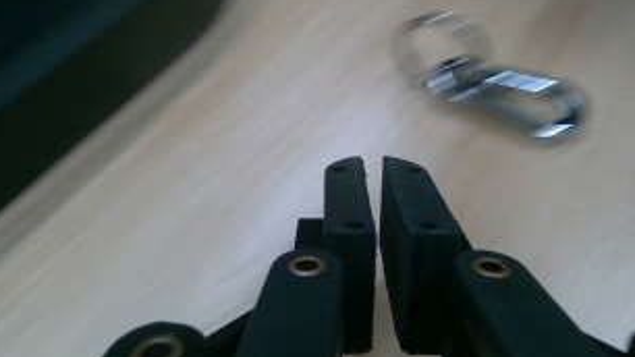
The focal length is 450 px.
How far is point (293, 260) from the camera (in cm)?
7.1
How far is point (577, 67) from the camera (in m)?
0.16
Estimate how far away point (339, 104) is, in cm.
15.7
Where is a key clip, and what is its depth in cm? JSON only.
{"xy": [534, 100], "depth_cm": 15.1}
